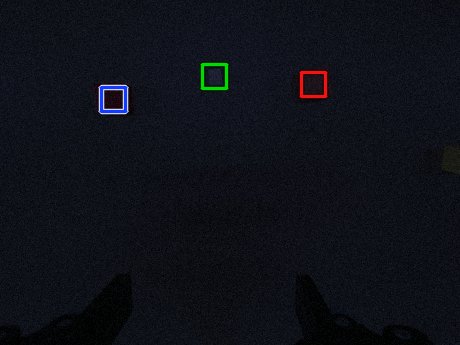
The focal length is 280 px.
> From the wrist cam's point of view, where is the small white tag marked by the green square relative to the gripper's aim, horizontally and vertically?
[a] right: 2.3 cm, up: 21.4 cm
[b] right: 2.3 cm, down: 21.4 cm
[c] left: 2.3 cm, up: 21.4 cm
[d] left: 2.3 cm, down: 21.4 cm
c
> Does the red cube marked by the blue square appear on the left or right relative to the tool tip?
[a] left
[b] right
a
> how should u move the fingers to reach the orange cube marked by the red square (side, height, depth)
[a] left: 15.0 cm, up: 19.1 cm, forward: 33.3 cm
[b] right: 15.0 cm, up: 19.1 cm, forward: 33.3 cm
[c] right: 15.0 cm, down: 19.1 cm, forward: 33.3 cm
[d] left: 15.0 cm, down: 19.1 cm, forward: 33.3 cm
b
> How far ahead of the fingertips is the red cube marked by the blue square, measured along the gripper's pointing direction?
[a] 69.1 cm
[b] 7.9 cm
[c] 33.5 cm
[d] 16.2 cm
c
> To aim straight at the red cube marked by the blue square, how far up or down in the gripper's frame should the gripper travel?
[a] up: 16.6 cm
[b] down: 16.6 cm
a
